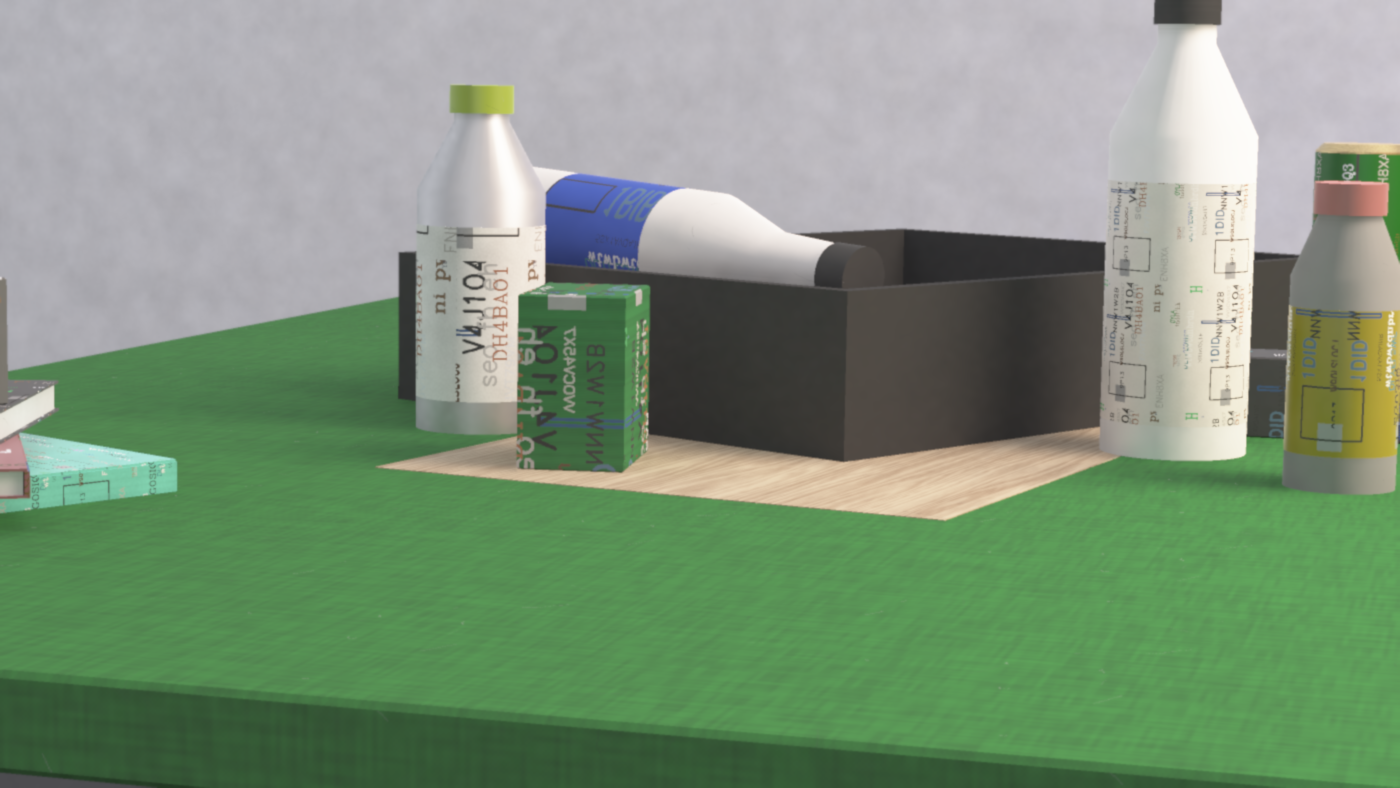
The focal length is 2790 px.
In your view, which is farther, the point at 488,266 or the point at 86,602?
the point at 488,266

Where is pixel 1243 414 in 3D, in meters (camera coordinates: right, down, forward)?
(0.245, 0.009, 1.258)

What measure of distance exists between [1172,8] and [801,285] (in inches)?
8.10

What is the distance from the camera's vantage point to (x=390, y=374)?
1.54 meters

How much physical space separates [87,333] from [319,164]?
490 millimetres

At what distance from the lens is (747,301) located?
4.111 ft

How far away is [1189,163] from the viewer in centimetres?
122.8

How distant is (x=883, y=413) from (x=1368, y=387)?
0.21 metres

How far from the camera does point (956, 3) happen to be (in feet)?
12.29

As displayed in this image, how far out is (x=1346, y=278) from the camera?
3.747 ft

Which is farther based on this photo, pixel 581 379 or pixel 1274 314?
pixel 1274 314

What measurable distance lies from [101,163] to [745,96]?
105.8 cm

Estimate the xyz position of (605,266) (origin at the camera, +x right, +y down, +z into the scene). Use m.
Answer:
(-0.046, -0.062, 1.356)

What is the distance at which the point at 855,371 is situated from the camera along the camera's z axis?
4.004 feet

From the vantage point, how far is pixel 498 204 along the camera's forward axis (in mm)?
1284

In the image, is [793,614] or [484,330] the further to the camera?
[484,330]

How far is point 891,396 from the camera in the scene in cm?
124.0
